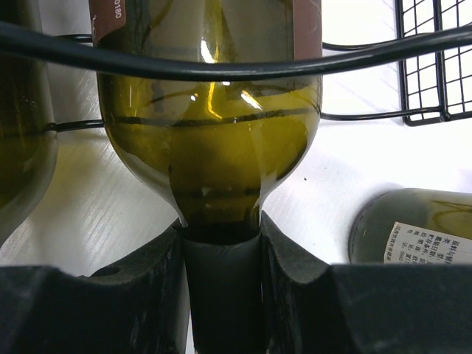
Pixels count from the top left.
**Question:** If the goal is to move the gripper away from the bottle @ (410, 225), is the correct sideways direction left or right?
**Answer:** Left

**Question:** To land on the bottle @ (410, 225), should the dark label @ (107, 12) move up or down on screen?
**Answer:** Down

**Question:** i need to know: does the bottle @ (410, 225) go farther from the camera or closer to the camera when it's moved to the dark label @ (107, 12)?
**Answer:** Closer

